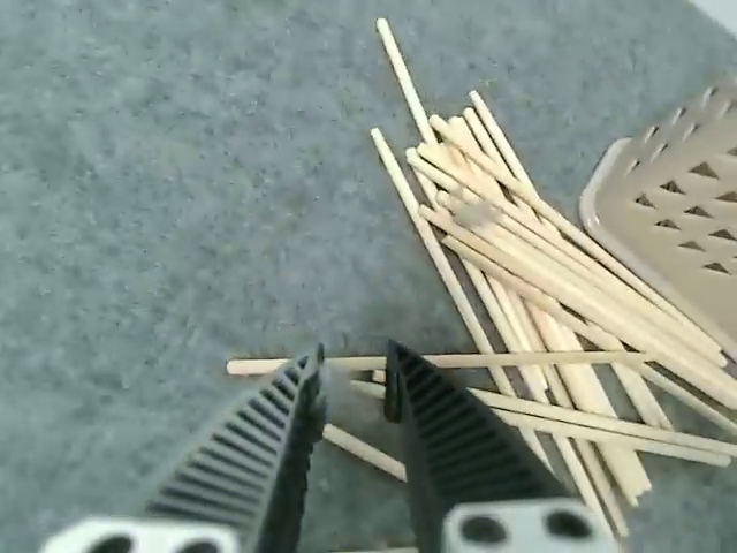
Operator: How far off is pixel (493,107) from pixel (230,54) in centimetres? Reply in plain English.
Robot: From pixel (230,54) to pixel (493,107) it is 13.4 centimetres.
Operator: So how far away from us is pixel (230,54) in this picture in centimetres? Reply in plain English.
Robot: The camera sees pixel (230,54) at a depth of 23.4 centimetres.
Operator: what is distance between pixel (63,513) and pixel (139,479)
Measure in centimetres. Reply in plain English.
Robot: A string stretched from pixel (63,513) to pixel (139,479) would measure 2.4 centimetres.
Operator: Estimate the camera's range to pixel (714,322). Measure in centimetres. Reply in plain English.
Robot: Seen from the camera, pixel (714,322) lies at a depth of 26.8 centimetres.
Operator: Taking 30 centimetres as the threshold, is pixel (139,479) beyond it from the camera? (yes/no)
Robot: no
